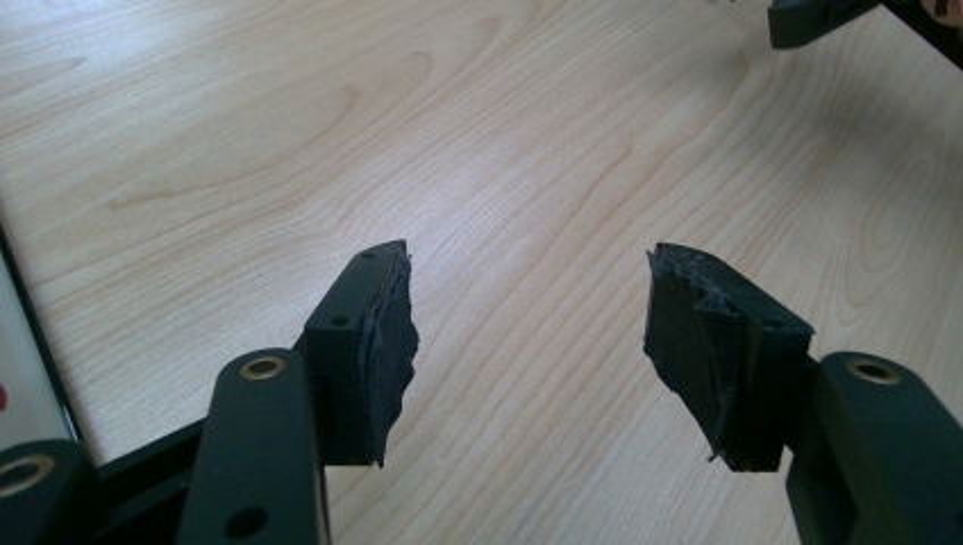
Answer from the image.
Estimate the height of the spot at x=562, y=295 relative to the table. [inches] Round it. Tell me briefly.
It's 0 inches up.
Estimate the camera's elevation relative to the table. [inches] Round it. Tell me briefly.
It's 6 inches up.
